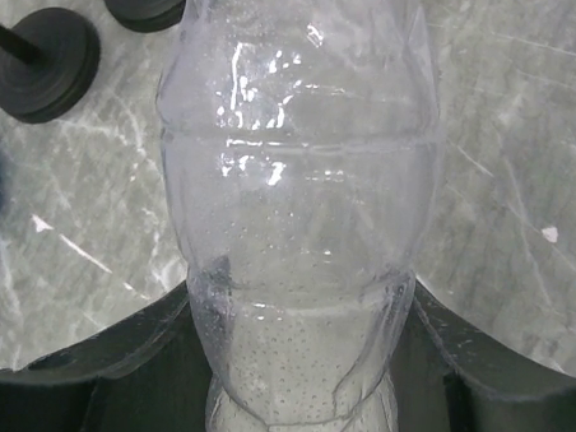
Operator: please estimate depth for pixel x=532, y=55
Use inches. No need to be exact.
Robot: 12 inches.
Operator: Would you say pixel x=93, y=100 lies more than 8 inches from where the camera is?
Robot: Yes.
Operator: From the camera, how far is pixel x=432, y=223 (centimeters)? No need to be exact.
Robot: 31 centimeters.
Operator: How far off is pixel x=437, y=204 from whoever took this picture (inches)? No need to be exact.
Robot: 12 inches.
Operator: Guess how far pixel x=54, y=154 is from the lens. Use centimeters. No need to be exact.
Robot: 44 centimeters.
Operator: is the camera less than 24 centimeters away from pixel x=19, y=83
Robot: No.
